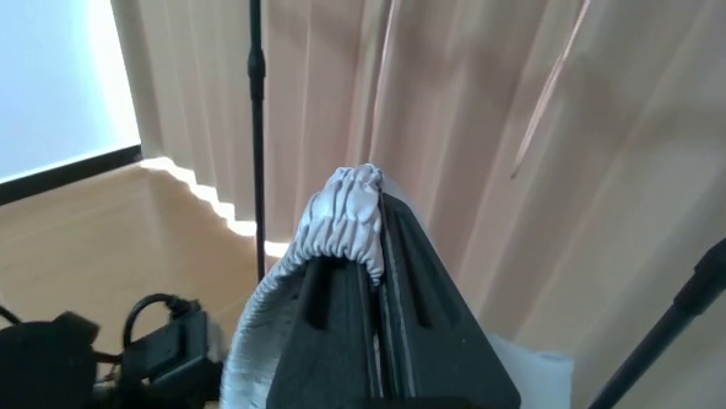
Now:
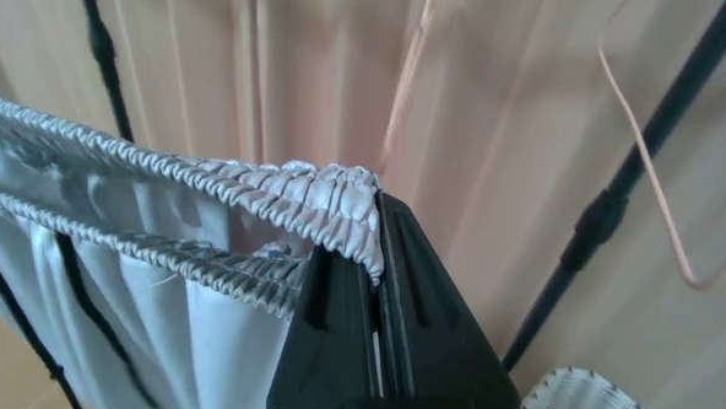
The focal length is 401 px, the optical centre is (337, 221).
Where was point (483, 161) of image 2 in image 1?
[590, 203]
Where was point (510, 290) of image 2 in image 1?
[605, 343]
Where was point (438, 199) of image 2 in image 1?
[536, 237]
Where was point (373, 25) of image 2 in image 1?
[493, 65]
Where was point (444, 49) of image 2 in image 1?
[561, 91]
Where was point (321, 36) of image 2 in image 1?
[441, 72]
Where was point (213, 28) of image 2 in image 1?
[342, 60]
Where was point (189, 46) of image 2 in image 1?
[318, 74]
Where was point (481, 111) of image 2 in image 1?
[593, 153]
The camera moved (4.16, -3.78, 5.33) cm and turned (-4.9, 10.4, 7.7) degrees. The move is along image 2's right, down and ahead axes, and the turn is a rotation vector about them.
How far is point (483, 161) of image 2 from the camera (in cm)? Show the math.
Same point in image 1: (590, 203)
Lens distortion: small
With the camera's turn undone = (590, 203) rotated by (4.9, -10.4, -7.7) degrees = (494, 145)
Parallax in y = 145 - 161 = -16 px
Pixels from centre = 145 - 221 = -76 px
Depth = (focal length · move down - pixels from centre · move ahead) / parallax = (401 · (-3.78) - (-76) · 5.33) / (-16) = (-1515.78 - (-405.08)) / (-16) = -1110.7 / (-16) = 69.4 cm
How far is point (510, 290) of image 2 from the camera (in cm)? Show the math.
Same point in image 1: (605, 343)
Lens distortion: small
With the camera's turn undone = (605, 343) rotated by (4.9, -10.4, -7.7) degrees = (517, 269)
Parallax in y = 269 - 290 = -21 px
Pixels from centre = 269 - 221 = 48 px
Depth = (focal length · move down - pixels from centre · move ahead) / parallax = (401 · (-3.78) - 48 · 5.33) / (-21) = (-1515.78 - 255.84) / (-21) = -1771.62 / (-21) = 84.4 cm
